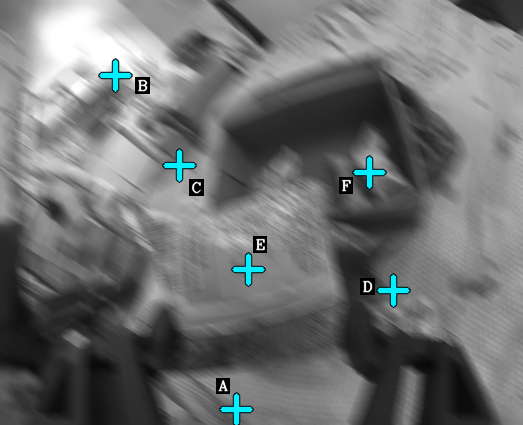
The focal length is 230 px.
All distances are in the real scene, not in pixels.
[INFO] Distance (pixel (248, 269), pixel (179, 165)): 2372 millimeters
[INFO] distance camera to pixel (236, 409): 209 millimeters
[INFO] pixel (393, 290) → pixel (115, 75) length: 3530 millimeters
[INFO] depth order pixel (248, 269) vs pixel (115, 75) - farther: Pixel (115, 75)
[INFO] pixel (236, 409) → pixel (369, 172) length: 345 millimeters
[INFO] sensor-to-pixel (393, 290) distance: 215 millimeters
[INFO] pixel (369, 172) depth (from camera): 263 millimeters
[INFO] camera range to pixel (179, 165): 2243 millimeters
